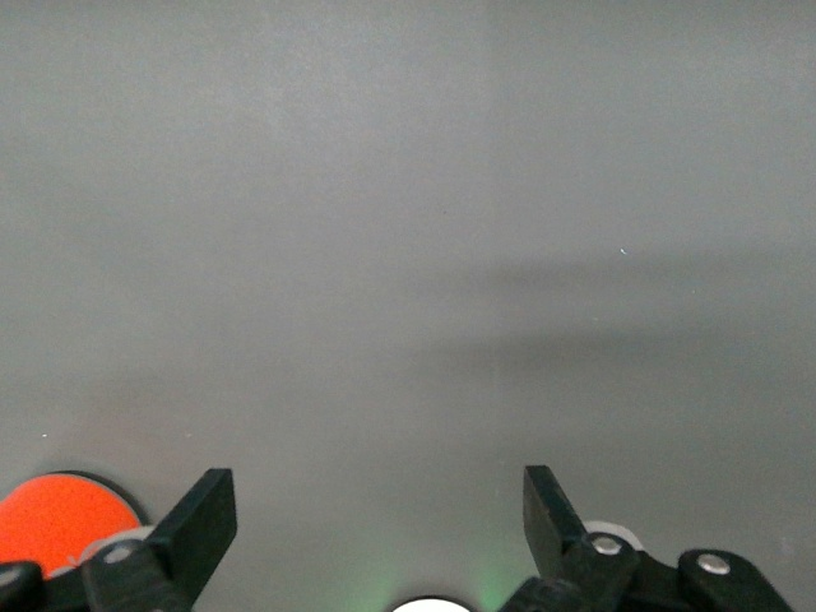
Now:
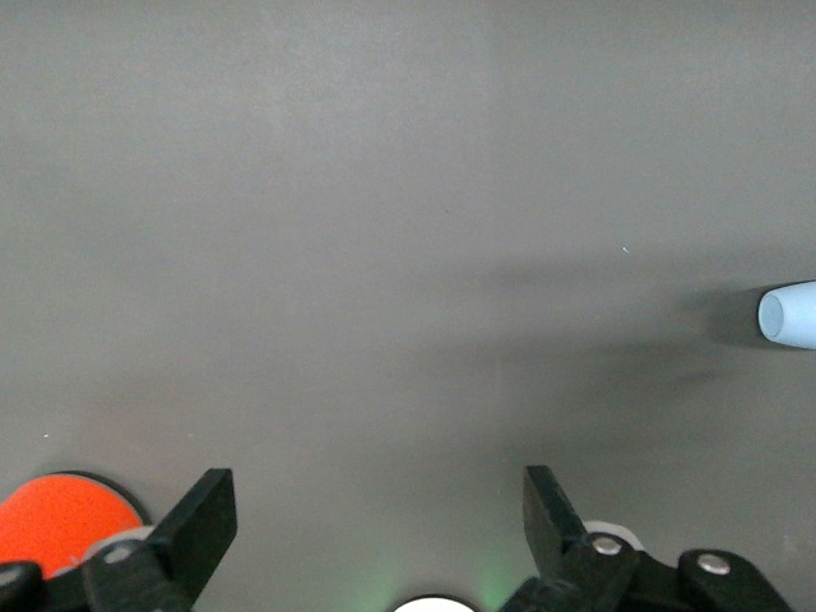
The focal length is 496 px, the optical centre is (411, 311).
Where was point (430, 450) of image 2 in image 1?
[429, 451]
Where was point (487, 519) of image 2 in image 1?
[486, 520]
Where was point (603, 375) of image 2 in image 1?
[602, 376]
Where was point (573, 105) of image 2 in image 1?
[572, 106]
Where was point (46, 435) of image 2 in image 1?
[45, 435]
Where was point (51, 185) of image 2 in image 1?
[50, 186]
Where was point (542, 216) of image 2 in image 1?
[541, 217]
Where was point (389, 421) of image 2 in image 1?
[388, 422]
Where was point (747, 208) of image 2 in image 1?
[746, 209]
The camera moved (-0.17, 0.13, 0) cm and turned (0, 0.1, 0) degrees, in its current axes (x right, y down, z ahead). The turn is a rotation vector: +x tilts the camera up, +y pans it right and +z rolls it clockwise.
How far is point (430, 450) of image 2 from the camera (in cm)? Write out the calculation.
In image 1: (429, 451)
Lens distortion: small
With the camera's turn undone = (429, 451) rotated by (0, -0.1, 0) degrees = (428, 451)
Shift in x = 428 - 430 = -2 px, too small to triangulate
Depth by eye: about 59.7 cm
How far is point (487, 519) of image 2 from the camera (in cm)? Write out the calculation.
In image 1: (486, 520)
Lens distortion: small
With the camera's turn undone = (486, 520) rotated by (0, -0.1, 0) degrees = (485, 520)
Shift in x = 485 - 487 = -2 px, too small to triangulate
Depth by eye: about 62.3 cm
